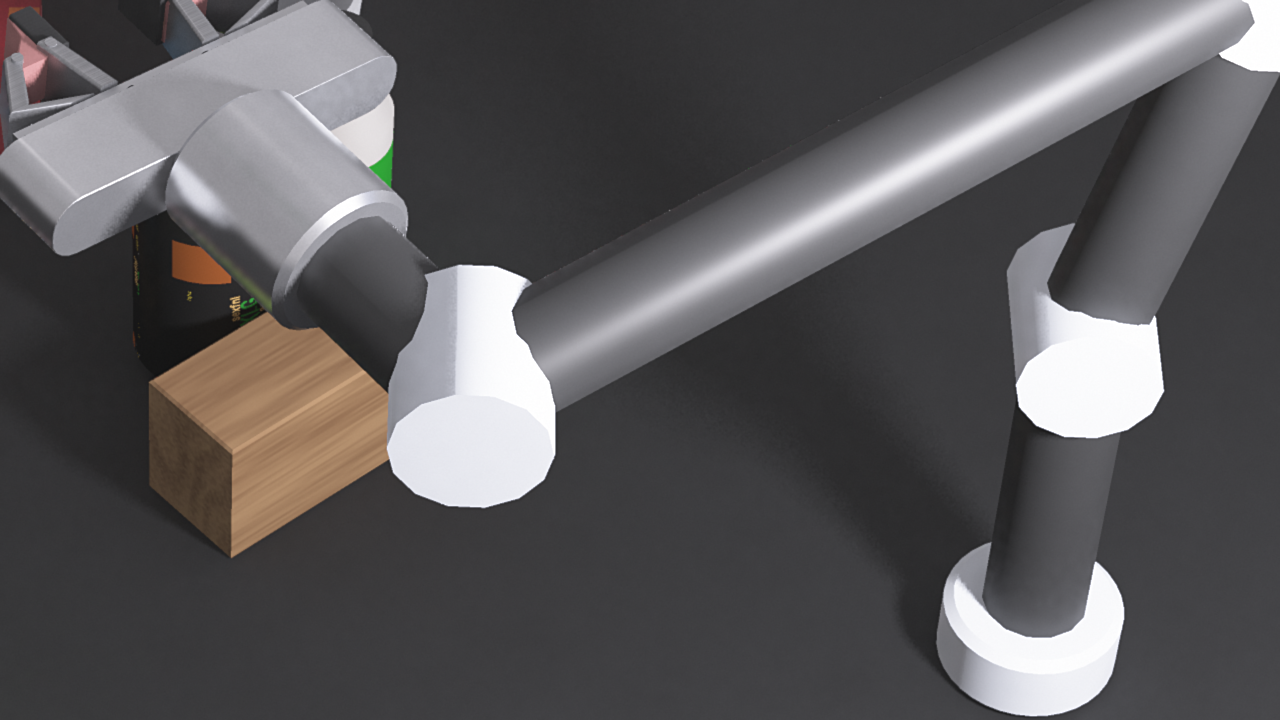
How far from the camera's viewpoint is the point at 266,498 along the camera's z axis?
2142 millimetres

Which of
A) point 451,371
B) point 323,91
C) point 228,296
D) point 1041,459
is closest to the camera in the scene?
point 451,371

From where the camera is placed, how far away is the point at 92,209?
179.6 centimetres

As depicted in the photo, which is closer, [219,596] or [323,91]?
[323,91]

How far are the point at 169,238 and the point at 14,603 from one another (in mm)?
167

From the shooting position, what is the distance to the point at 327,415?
2138mm

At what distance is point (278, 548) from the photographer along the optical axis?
7.076ft

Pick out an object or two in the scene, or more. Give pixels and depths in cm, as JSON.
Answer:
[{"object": "block", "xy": [262, 430], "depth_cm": 211.2}]

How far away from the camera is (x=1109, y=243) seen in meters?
1.945

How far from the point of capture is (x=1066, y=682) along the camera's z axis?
2103 mm

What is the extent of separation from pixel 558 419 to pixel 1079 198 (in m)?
0.284

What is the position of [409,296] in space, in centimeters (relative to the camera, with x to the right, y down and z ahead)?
(-8.0, -2.2, 176.7)

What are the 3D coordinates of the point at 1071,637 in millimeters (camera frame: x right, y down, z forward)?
(179, 115, 2105)

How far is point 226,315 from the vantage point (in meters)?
2.175

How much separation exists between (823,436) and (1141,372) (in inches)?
10.79

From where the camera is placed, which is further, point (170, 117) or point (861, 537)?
point (861, 537)

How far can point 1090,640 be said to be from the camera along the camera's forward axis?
2.104 m

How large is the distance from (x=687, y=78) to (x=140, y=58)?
255mm
